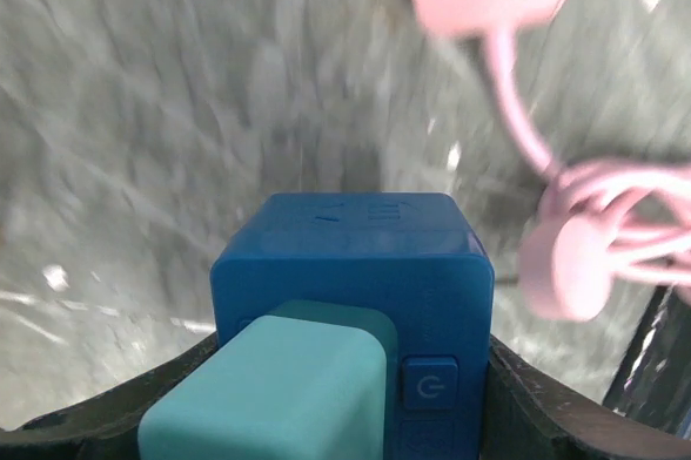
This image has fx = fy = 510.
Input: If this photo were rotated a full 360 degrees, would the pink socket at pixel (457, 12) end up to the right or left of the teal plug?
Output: right
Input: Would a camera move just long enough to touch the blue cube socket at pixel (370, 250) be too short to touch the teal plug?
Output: no
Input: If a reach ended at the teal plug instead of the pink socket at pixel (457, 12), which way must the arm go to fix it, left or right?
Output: right
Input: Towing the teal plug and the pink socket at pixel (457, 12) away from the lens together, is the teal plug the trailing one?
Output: yes
